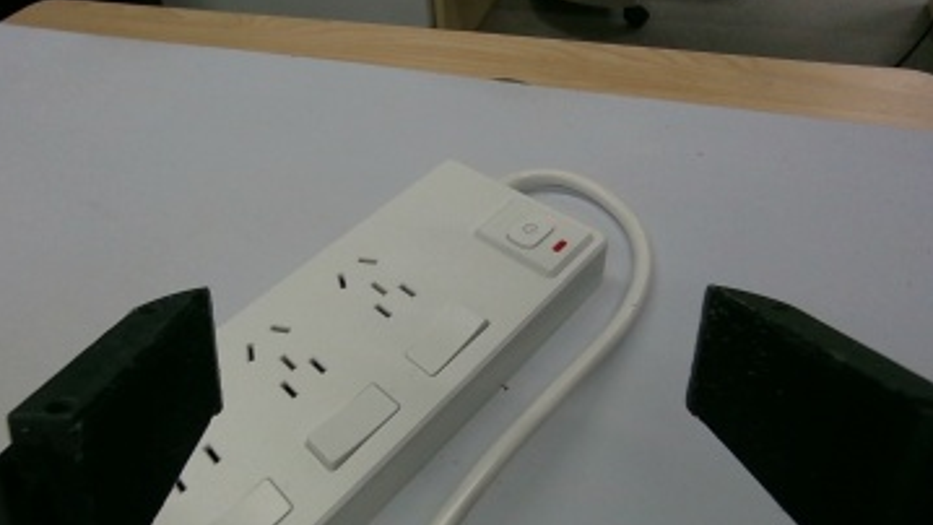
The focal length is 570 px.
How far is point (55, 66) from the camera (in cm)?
44.1
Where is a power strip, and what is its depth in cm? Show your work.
Pixel: (380, 344)
Edge pixels: (253, 304), (420, 467)
Apparent span = sqrt((420 - 253)^2 + (467 - 304)^2) = 233 px
Actual span: about 8.8 cm
Depth = focal length * actual span / apparent span = 570 * 8.8 / 233 = 21.5 cm
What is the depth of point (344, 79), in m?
0.37
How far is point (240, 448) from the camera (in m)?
0.18
